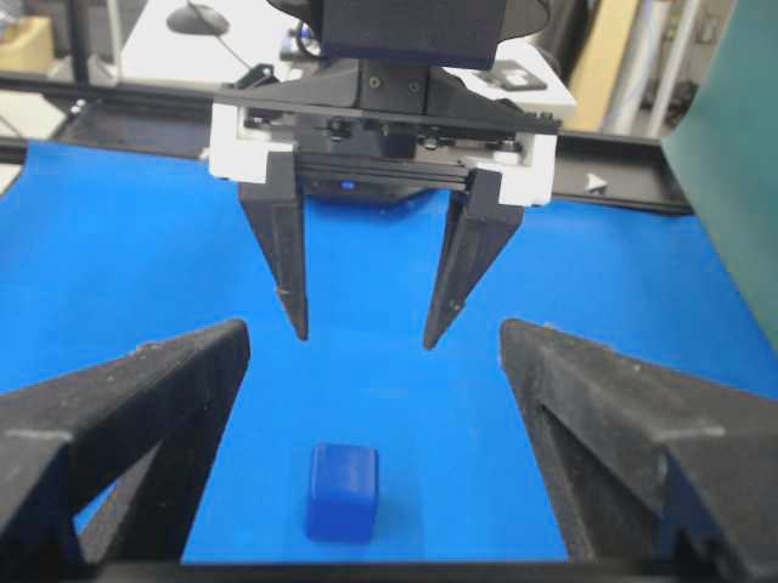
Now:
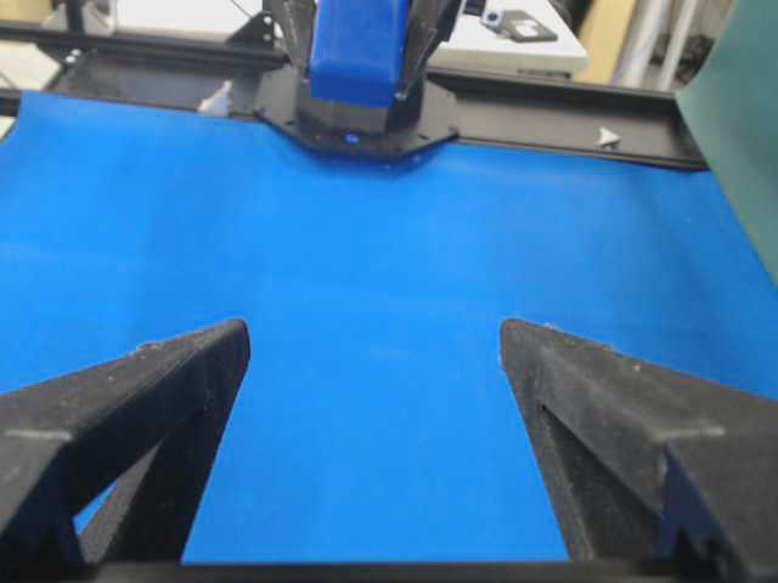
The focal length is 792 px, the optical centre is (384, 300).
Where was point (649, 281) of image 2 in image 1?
[638, 322]
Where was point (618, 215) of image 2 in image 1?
[607, 259]
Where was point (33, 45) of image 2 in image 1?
[39, 96]
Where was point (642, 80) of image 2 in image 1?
[631, 127]
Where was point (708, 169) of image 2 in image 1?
[693, 213]
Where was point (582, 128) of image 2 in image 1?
[572, 173]
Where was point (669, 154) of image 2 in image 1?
[655, 199]
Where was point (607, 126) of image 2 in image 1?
[595, 172]
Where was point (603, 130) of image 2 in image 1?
[591, 176]
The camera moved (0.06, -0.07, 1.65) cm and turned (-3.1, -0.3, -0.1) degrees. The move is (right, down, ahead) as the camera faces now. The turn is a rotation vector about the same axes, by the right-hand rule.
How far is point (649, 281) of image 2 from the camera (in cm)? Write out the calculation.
Match in image 1: (638, 322)
Lens distortion: small
Without the rotation = (638, 322) rotated by (3.1, 0.3, 0.1) degrees = (643, 280)
Parallax in x = 643 − 649 = -6 px, too small to triangulate
Depth by eye ≈ 65.6 cm
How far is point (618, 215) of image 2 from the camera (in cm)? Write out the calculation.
Match in image 1: (607, 259)
Lens distortion: small
Without the rotation = (607, 259) rotated by (3.1, 0.3, 0.1) degrees = (613, 216)
Parallax in x = 613 − 618 = -5 px, too small to triangulate
Depth by eye ≈ 73.3 cm
